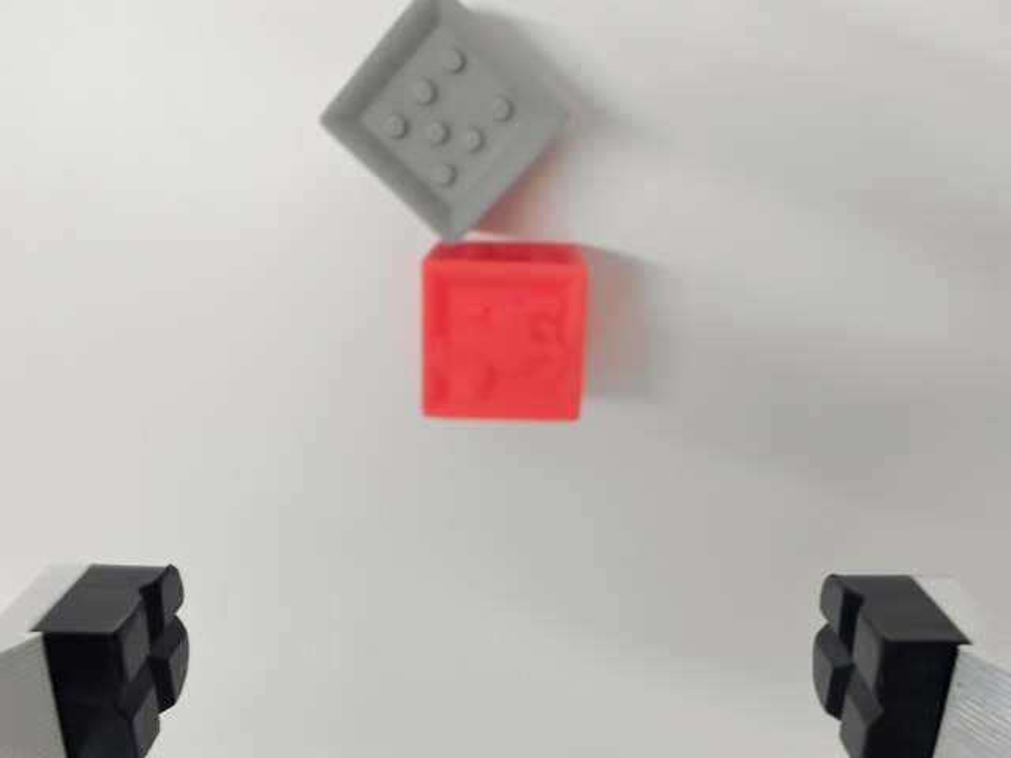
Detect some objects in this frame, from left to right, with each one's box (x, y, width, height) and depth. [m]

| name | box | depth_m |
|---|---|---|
| gray block | [322, 0, 247, 240] | 0.247 |
| red block | [423, 242, 165, 178] | 0.264 |

